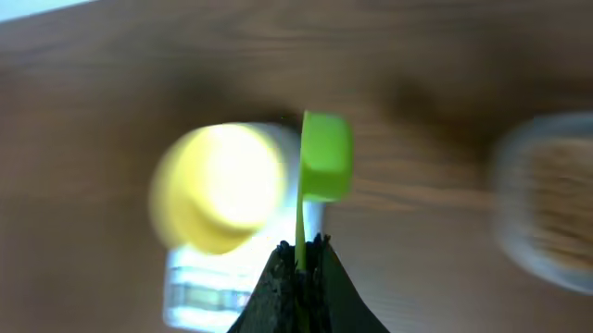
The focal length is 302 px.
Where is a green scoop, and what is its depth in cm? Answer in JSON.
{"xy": [325, 157], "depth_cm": 13.0}
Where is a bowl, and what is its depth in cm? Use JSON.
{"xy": [220, 188], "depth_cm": 30.9}
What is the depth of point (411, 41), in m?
0.33
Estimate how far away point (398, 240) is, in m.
0.29
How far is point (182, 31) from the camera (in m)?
0.44
